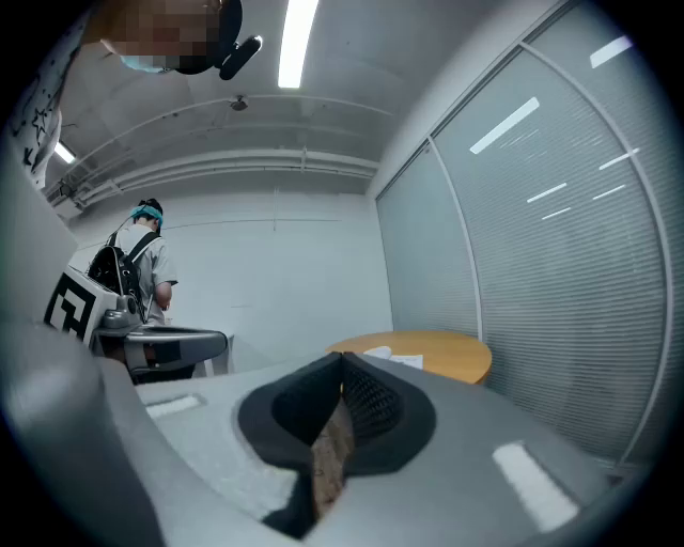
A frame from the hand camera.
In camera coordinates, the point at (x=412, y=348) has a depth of 2.9 ft.
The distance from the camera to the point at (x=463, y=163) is 3.0 ft.
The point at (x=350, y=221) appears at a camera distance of 7.7 ft.
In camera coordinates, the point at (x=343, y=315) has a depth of 6.6 ft.
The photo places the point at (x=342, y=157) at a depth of 6.1 ft.
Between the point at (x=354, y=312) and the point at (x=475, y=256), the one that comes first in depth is the point at (x=475, y=256).
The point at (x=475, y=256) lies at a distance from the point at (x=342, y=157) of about 6.3 ft.
